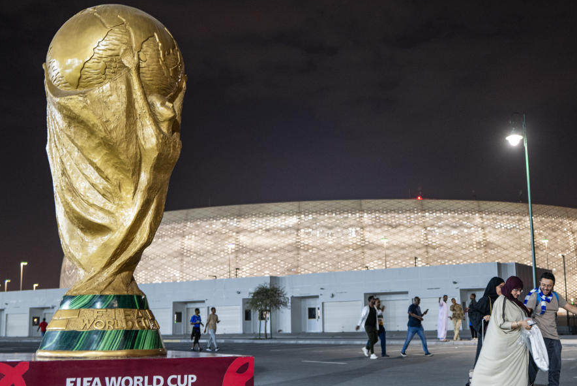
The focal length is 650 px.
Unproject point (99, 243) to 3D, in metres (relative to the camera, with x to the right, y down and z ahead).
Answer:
(-2.23, 0.60, 7.89)

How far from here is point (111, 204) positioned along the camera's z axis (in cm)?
790

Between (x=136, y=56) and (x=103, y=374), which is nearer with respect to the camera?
(x=103, y=374)

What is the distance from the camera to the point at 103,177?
7916mm

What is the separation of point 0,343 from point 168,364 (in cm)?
3517

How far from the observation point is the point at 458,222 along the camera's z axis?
2729 inches

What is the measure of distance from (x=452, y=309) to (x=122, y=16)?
18.8 meters

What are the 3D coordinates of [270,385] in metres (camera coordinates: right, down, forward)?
(-0.29, 3.22, 10.94)

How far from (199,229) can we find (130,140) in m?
66.5

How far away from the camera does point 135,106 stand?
7896mm

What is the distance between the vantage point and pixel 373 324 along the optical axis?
16.1 m

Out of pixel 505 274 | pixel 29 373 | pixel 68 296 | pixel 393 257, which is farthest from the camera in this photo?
pixel 393 257

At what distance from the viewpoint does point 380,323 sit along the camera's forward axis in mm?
16752

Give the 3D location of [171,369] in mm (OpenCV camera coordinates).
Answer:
(-1222, 1857, 6937)

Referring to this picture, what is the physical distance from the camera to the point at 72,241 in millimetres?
8147

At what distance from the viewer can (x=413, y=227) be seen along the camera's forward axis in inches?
2675

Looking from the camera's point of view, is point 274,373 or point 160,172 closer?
point 160,172

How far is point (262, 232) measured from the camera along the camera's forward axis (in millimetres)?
70195

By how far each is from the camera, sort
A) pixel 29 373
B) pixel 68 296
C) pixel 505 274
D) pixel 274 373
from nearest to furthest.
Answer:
pixel 29 373, pixel 68 296, pixel 274 373, pixel 505 274

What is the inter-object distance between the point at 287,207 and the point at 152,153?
63.0 metres

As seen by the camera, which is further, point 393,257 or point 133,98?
point 393,257

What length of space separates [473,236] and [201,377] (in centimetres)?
6532

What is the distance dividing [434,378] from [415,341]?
51.2 feet
